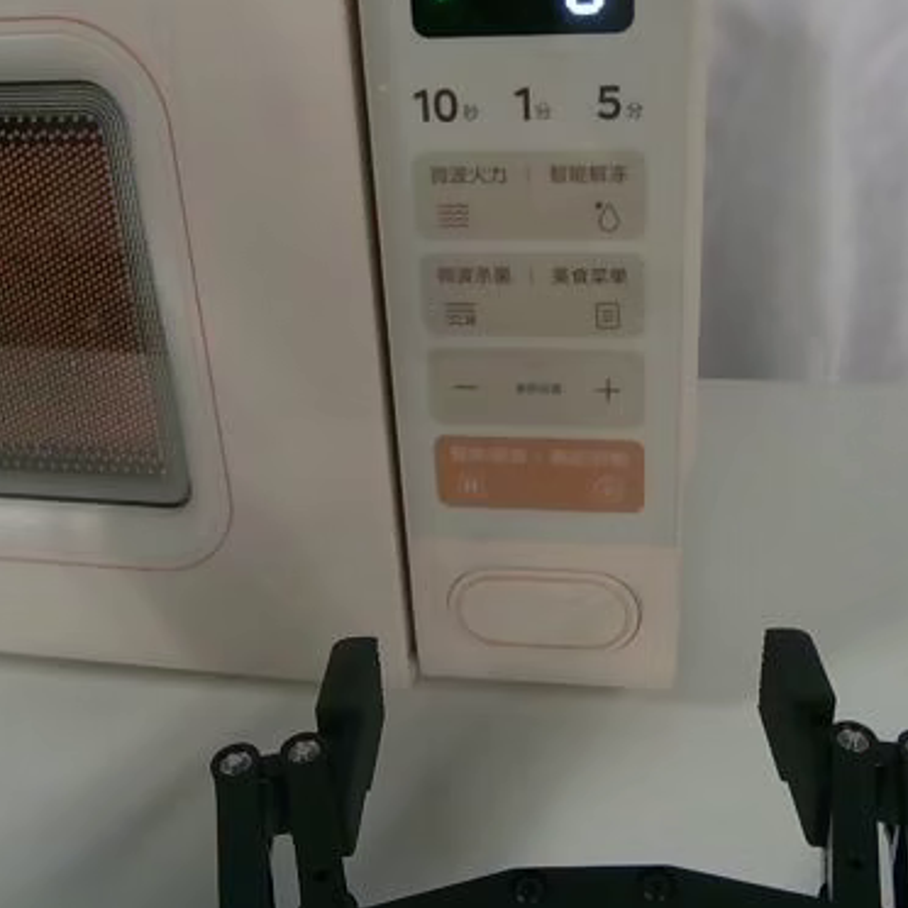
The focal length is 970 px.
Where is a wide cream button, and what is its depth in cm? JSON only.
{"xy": [547, 611], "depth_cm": 29.0}
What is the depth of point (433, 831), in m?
0.266
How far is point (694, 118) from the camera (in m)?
0.232
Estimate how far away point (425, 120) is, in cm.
23.8
